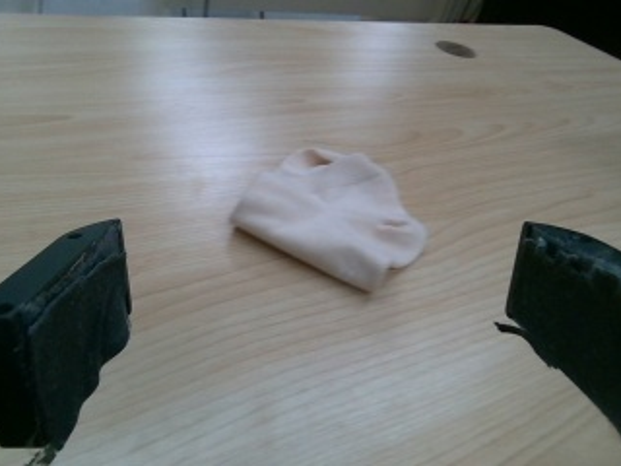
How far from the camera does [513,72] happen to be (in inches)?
19.51

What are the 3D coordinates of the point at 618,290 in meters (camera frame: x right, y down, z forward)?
(0.049, 0.009, 0.072)

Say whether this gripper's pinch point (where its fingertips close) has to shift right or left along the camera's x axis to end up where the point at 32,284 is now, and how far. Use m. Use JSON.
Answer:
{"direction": "left", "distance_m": 0.044}

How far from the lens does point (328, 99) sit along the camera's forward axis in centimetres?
35.4

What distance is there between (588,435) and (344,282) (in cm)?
11.5

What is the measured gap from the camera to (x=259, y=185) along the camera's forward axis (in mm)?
216

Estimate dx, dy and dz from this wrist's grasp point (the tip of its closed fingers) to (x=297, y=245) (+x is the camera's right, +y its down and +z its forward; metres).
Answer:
(-0.007, 0.000, 0.092)

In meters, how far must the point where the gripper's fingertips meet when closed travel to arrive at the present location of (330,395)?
0.078

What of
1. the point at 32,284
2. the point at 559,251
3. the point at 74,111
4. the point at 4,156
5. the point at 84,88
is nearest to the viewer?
the point at 32,284

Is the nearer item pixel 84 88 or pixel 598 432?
pixel 598 432

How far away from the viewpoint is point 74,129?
0.252m

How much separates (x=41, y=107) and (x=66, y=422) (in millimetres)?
265

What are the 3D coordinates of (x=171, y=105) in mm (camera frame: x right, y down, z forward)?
(-101, -92, 297)

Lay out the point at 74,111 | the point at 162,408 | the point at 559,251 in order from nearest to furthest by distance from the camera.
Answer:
the point at 559,251, the point at 162,408, the point at 74,111

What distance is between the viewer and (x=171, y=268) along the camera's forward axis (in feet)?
0.631

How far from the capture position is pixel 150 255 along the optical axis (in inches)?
7.68

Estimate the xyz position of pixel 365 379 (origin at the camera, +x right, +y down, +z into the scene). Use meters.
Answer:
(0.022, 0.060, 0.174)

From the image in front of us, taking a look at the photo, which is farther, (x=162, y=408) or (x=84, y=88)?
(x=84, y=88)

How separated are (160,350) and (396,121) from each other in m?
0.265

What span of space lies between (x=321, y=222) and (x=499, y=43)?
496mm

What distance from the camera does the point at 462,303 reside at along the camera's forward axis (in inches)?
8.53

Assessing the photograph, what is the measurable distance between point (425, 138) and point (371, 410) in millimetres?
234

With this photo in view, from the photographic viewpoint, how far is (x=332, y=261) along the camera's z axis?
0.203 meters

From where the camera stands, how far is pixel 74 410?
0.223 ft

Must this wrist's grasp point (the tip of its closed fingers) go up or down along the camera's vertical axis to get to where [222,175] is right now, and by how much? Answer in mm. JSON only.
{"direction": "up", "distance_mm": 41}

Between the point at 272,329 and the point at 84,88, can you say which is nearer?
the point at 272,329
